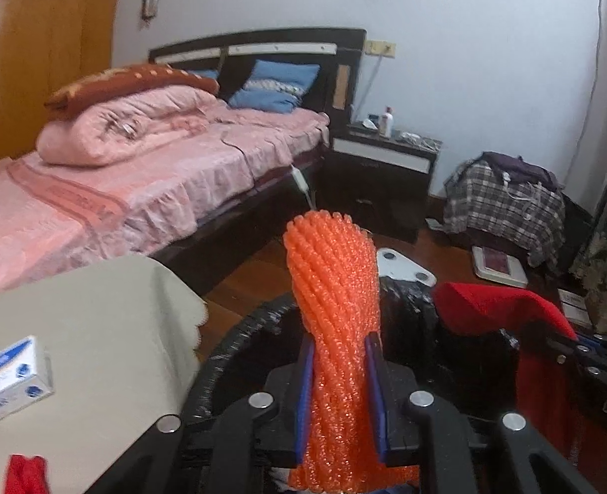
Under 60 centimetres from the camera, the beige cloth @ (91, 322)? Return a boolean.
True
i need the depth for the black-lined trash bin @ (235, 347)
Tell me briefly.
Maybe 23.8 centimetres.
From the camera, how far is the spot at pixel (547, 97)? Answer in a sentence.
Its depth is about 106.5 centimetres.
